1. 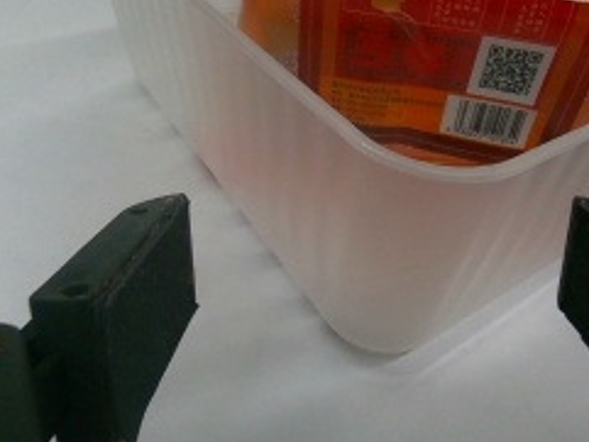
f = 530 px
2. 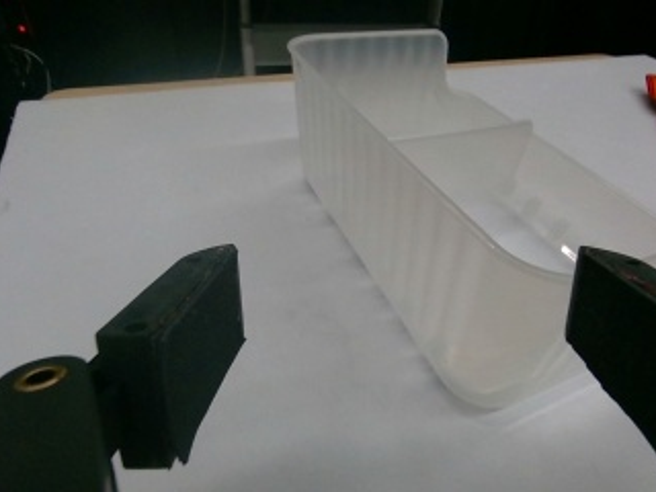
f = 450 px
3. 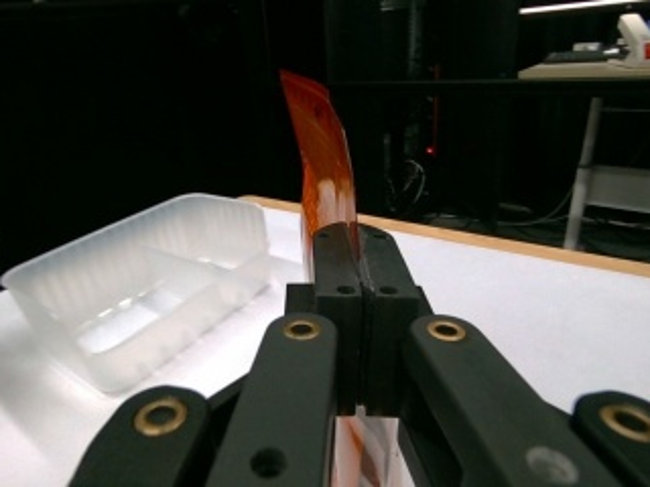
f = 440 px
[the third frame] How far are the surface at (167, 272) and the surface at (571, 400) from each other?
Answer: About 39.9 centimetres.
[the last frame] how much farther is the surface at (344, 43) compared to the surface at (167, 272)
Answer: About 97.0 centimetres.
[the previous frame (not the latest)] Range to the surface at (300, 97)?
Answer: About 27.3 centimetres.
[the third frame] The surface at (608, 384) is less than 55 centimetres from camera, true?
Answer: Yes.
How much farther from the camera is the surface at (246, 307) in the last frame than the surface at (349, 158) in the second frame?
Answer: 24.4 centimetres.
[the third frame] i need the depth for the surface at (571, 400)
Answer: About 32.0 centimetres.
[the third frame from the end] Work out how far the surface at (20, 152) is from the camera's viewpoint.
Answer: About 24.5 centimetres.
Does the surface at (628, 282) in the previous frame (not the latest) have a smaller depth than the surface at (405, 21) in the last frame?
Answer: Yes.
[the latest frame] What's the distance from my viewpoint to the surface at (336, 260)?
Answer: About 9.6 centimetres.
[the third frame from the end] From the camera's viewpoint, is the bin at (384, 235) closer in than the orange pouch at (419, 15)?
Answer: Yes.
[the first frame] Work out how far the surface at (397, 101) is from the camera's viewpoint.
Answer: About 19.8 centimetres.
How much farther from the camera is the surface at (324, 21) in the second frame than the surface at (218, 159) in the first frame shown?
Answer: 143.8 centimetres.
